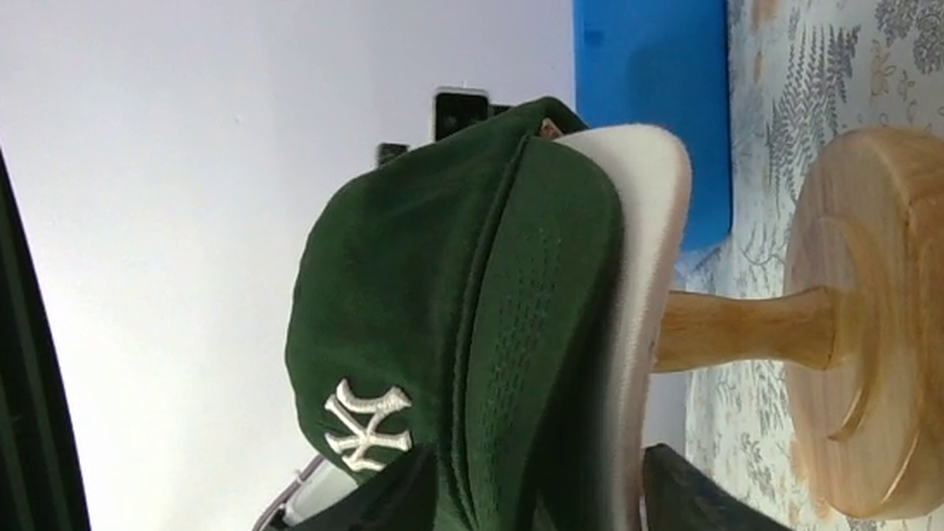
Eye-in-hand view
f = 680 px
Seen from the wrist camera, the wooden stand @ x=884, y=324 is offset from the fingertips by 11.5 centimeters right.
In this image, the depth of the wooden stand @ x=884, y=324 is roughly 22.5 centimeters.
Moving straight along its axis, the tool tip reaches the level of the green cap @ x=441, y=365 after 3.1 centimeters.
